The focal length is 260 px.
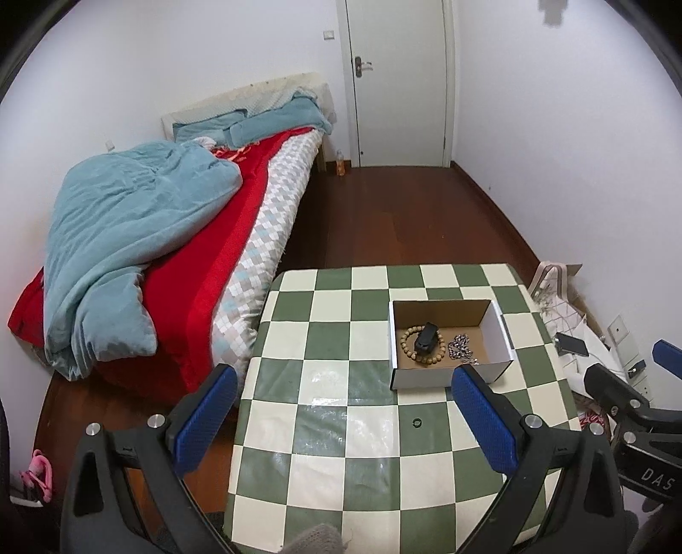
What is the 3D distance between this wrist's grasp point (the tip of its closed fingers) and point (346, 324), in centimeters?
34.5

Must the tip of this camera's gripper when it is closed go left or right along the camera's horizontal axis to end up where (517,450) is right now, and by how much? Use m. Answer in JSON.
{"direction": "right", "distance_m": 0.052}

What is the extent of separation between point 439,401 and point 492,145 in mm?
1763

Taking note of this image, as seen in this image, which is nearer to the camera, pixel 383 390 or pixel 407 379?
pixel 407 379

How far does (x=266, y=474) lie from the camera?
29.1 cm

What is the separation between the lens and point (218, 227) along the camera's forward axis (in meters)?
0.677

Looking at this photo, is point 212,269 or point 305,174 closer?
point 212,269

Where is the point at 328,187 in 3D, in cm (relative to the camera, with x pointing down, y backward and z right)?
(-80.5, -196.7, -11.8)

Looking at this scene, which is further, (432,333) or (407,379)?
(432,333)

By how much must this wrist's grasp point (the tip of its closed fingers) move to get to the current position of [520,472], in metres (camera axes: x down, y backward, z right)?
(0.013, 0.088, 0.046)

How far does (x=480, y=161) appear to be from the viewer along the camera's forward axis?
1.610 m

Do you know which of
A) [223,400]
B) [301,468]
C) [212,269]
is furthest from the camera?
[212,269]

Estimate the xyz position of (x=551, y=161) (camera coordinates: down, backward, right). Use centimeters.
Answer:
(-60.3, -83.3, 99.0)

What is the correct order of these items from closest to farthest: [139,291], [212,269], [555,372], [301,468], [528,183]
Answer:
[301,468], [555,372], [139,291], [212,269], [528,183]

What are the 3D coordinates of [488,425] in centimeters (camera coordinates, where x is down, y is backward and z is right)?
(4.7, -7.1, 5.0)

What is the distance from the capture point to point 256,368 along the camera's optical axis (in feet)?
1.373

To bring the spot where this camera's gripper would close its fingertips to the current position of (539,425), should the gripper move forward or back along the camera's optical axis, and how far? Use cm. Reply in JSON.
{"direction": "back", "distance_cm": 7.3}

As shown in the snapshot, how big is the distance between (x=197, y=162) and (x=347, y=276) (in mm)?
705

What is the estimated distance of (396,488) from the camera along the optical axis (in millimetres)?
270

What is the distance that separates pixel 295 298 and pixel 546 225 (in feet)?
4.124

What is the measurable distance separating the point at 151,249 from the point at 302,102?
69.49 inches

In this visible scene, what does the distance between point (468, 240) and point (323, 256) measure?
831 mm

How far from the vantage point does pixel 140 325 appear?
0.394 m

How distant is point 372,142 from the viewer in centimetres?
206.7

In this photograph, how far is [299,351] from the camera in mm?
441

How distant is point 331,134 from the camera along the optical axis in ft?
6.596

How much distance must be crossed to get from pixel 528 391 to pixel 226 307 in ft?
1.930
